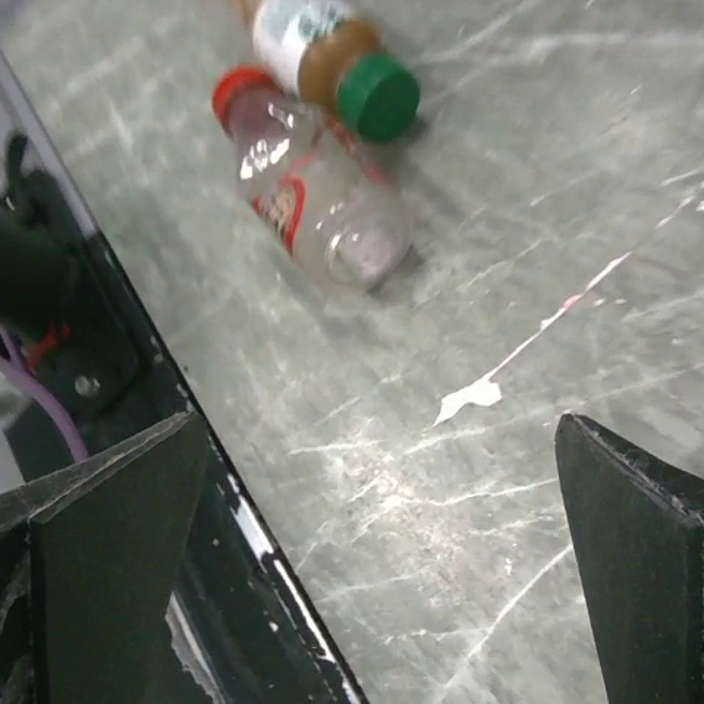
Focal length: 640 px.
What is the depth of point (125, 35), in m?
0.455
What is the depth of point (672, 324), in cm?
26.6
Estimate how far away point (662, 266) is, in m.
0.273
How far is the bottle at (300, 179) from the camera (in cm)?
30.1
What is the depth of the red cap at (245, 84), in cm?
35.6
